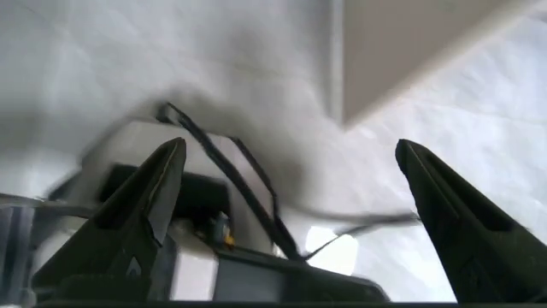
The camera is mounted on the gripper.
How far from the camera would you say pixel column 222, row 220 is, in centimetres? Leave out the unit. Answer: 54.7
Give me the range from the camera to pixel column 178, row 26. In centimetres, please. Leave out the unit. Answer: 84.4
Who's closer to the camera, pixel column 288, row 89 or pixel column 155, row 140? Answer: pixel column 155, row 140
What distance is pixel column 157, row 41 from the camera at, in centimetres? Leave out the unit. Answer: 84.8
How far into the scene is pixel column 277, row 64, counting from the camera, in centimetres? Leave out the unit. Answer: 81.2
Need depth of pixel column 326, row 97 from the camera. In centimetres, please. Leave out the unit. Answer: 79.6
